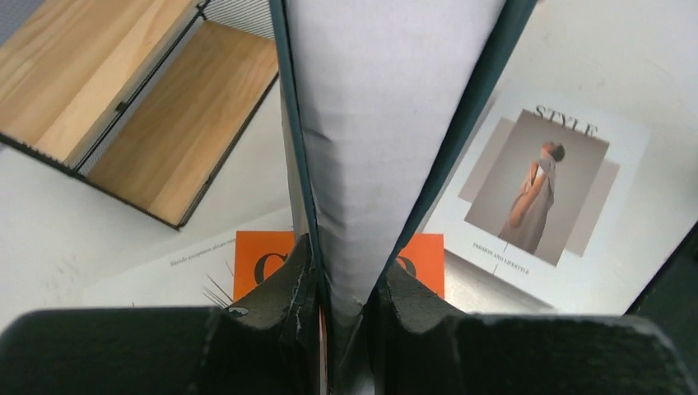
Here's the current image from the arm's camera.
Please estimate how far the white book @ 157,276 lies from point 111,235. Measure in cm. 12.2
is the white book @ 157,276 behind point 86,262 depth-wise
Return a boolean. false
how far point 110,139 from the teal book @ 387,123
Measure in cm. 51.2
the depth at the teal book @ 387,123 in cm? 7.1
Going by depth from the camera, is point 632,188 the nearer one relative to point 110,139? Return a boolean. true
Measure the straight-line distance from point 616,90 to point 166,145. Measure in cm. 56.9
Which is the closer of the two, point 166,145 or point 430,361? point 430,361
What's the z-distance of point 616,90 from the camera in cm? 43.7
